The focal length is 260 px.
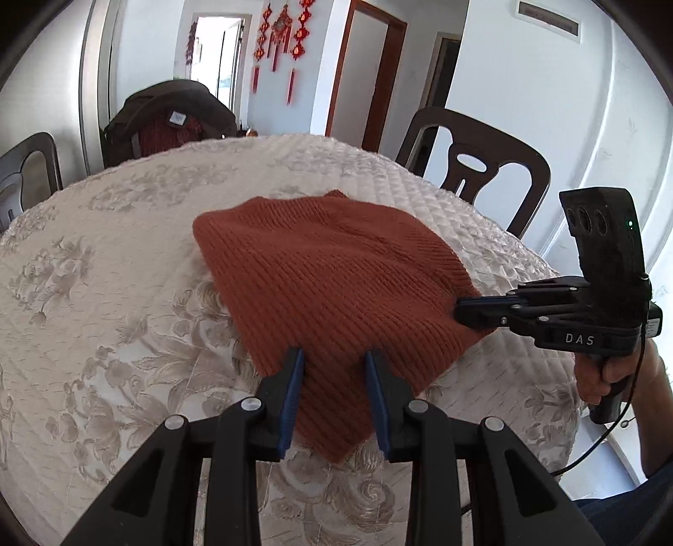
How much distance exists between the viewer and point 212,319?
170mm

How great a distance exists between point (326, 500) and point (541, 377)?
0.698ft

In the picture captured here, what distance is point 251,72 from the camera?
2356mm

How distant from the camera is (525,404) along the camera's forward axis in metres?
0.154

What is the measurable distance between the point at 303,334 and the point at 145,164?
53.3 centimetres

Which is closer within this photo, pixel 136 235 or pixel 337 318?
pixel 337 318

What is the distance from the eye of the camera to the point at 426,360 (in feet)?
0.452

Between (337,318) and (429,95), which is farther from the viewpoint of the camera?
(429,95)

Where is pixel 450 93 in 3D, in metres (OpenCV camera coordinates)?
(0.721, -1.202, 1.137)

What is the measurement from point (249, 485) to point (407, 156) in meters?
0.746

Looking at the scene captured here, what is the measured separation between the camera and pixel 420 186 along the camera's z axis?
0.446m

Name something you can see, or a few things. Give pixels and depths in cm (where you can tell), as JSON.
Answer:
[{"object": "rust-orange ribbed knit garment", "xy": [328, 277], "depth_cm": 15.6}, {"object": "cream floral quilted cloth", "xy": [105, 260]}]

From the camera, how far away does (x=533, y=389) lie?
0.165 metres

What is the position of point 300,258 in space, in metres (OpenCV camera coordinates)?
(-0.021, -0.019, 0.164)

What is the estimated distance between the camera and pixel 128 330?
146 mm

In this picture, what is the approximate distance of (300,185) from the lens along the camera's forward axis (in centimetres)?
36.1

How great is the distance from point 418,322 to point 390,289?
0.032m

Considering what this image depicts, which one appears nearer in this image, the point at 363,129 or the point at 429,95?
the point at 429,95
